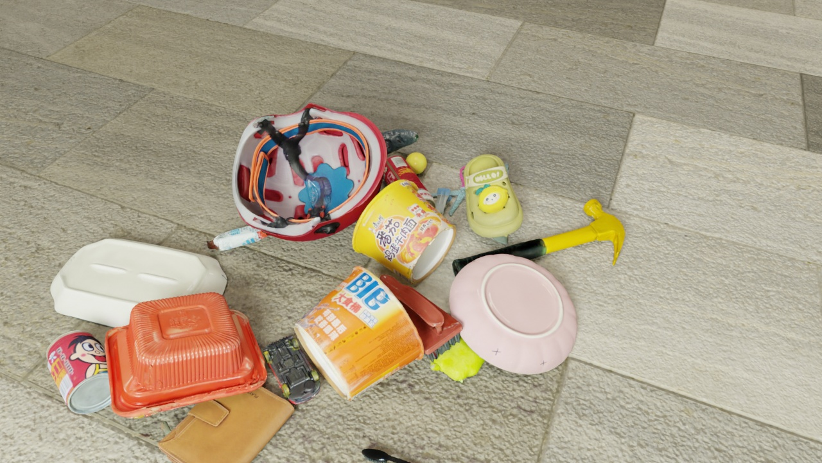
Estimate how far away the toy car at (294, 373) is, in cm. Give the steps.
Edge pixels: (277, 340), (309, 400)
True size parallel to the image plane ≈ 9.0 cm
Size in pixels = √((309 - 277)² + (400 - 340)²) = 68 px
Focal length ≈ 590 px
Depth = focal length × true size / size in pixels = 590 × 9.0 / 68 = 78.1 cm
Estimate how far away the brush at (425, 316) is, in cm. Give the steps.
Edge pixels: (385, 275), (434, 357)
True size parallel to the image plane ≈ 13.3 cm
Size in pixels = √((434 - 385)² + (357 - 275)²) = 96 px
Depth = focal length × true size / size in pixels = 590 × 13.3 / 96 = 81.7 cm
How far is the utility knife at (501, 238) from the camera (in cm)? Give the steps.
Edge pixels: (505, 163), (504, 245)
True size parallel to the image plane ≈ 14.4 cm
Size in pixels = √((505 - 504)² + (245 - 163)²) = 82 px
Depth = focal length × true size / size in pixels = 590 × 14.4 / 82 = 103.6 cm
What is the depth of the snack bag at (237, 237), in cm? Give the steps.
Edge pixels: (208, 246), (263, 232)
True size parallel to the image plane ≈ 9.4 cm
Size in pixels = √((263 - 208)² + (246 - 232)²) = 57 px
Depth = focal length × true size / size in pixels = 590 × 9.4 / 57 = 97.3 cm
